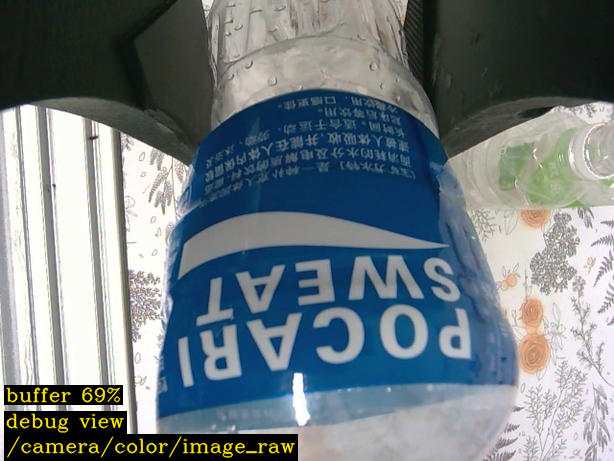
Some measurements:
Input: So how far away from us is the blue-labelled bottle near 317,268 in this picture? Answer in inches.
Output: Around 2.2 in.
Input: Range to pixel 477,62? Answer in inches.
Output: Around 2.7 in.
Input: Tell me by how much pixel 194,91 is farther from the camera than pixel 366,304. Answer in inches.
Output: Around 1.7 in.
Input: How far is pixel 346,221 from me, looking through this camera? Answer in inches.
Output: Around 2.3 in.
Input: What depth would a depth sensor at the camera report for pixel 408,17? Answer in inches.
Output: Around 4.4 in.
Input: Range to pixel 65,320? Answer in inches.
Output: Around 10.6 in.
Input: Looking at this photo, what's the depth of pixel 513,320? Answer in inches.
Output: Around 14.6 in.
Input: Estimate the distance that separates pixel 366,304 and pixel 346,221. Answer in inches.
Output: Around 0.5 in.
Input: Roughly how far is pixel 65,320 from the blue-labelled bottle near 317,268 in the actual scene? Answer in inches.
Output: Around 11.2 in.
